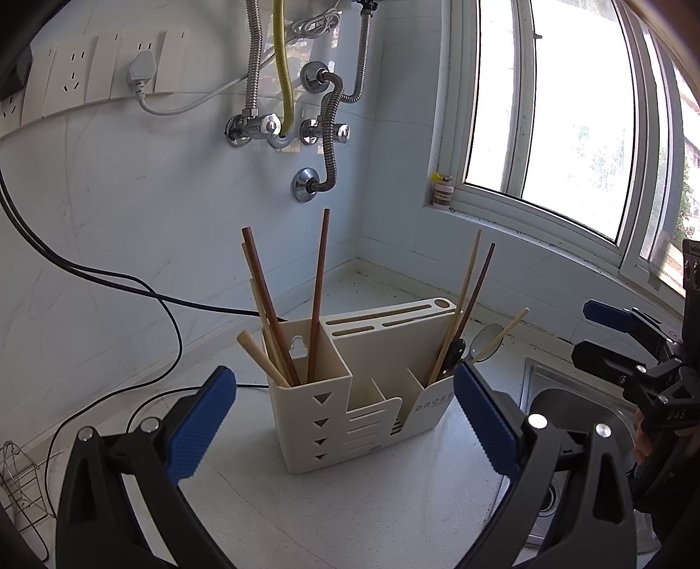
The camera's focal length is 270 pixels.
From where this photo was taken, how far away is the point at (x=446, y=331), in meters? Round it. About 0.28 meters from the camera.
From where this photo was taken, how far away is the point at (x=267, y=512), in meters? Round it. About 0.21 meters from the camera.
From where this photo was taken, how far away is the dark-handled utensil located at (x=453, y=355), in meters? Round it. About 0.28 meters from the camera.
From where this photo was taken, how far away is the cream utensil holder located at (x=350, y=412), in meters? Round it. About 0.22 meters from the camera.
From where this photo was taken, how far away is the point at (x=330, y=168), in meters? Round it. About 0.38 meters from the camera.
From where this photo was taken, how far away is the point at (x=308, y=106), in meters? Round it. About 0.37 meters from the camera.
